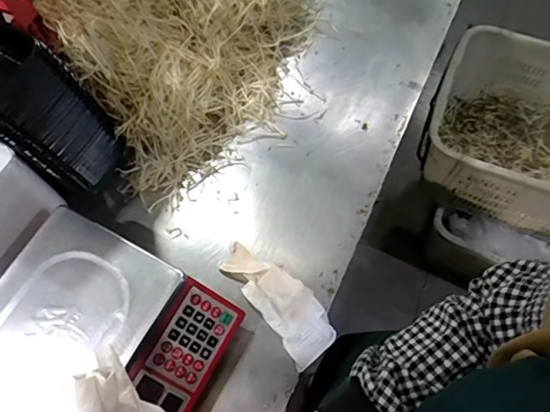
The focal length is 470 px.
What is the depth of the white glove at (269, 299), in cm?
71.0
